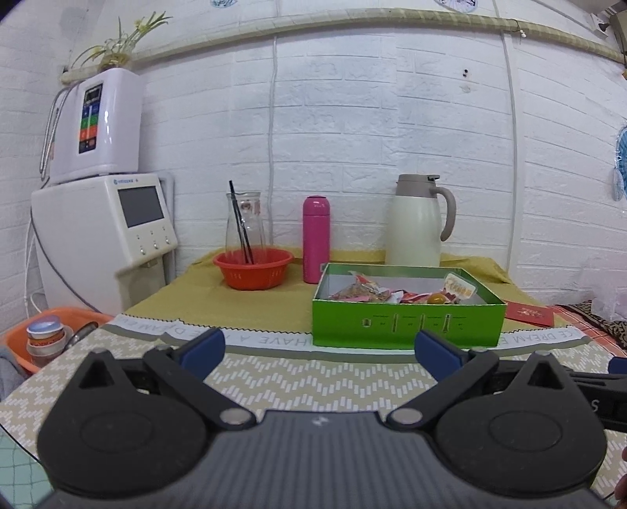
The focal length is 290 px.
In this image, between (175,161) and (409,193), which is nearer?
(409,193)

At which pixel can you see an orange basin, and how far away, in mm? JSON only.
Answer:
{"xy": [78, 316], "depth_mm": 556}

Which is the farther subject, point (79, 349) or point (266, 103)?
point (266, 103)

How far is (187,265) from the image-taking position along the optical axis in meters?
0.796

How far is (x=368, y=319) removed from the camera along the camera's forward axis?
1.245 feet

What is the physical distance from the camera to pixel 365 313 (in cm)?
37.8

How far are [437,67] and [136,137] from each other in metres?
0.835

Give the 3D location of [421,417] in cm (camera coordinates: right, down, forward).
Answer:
(2.3, 3.7, 5.9)

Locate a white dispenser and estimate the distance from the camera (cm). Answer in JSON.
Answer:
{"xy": [102, 239], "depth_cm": 53.5}

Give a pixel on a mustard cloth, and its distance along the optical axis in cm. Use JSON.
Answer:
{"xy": [243, 304], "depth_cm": 54.3}

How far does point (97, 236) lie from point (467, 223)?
93.5 cm

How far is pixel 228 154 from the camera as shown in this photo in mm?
716

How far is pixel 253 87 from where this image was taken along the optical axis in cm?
66.9

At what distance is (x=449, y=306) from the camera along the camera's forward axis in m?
0.363

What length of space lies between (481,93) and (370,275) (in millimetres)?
600

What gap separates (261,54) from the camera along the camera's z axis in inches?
25.29

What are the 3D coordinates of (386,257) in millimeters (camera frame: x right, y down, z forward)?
(148, -6, 676)

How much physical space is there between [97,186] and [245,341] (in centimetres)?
50.3

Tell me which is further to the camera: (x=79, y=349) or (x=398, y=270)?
(x=398, y=270)

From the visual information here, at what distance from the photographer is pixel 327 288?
566 mm
